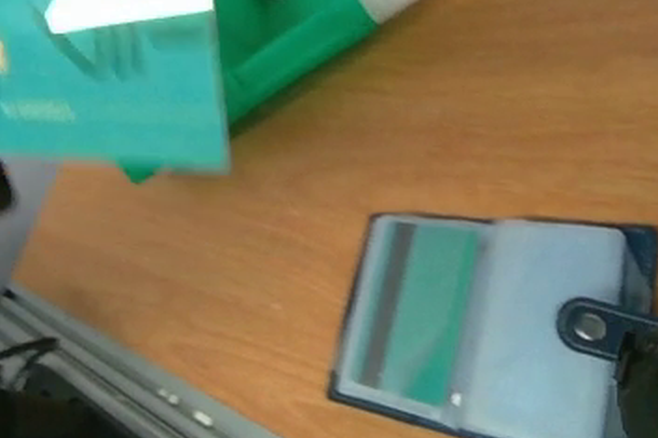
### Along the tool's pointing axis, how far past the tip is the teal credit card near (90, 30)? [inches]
3.4

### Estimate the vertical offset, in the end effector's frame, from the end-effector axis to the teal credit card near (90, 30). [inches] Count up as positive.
+0.6

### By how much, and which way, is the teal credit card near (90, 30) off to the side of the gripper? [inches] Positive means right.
-1.7

